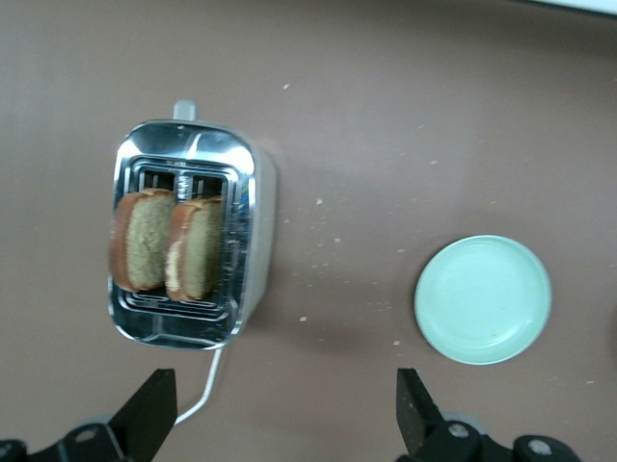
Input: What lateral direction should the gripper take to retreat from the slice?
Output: right
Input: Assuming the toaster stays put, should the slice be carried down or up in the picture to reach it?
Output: up
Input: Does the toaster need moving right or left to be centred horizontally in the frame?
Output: right
